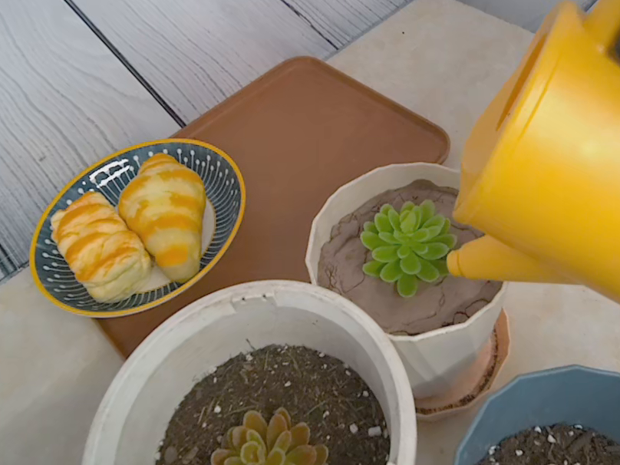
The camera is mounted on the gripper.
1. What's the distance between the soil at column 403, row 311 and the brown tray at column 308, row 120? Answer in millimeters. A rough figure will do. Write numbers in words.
Three hundred thirty-six millimetres.
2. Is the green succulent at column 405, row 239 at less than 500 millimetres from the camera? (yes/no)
Yes.
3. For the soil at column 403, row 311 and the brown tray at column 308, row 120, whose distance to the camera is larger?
The brown tray.
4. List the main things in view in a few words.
Pots, succulents, watering can, tray, bowl, pastries
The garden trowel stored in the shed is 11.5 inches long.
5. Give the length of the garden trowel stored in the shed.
11.5 inches
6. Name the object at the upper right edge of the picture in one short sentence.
It is a yellow watering can.
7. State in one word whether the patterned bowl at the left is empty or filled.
Filled
